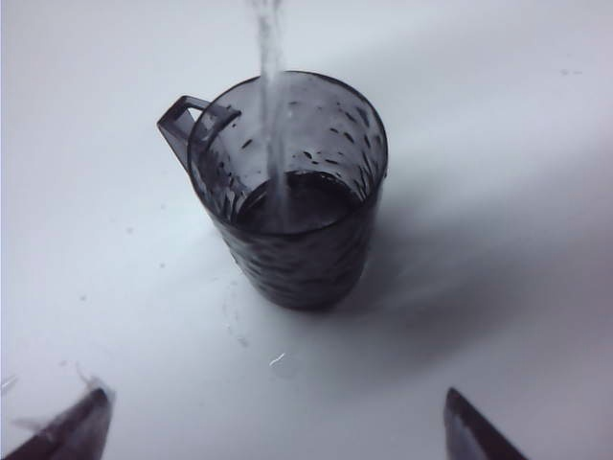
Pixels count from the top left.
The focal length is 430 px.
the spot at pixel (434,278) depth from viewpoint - 0.24 metres
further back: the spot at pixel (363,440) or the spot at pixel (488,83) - the spot at pixel (488,83)
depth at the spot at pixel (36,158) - 0.29 metres
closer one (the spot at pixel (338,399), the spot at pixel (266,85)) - the spot at pixel (266,85)
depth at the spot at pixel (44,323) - 0.24 metres
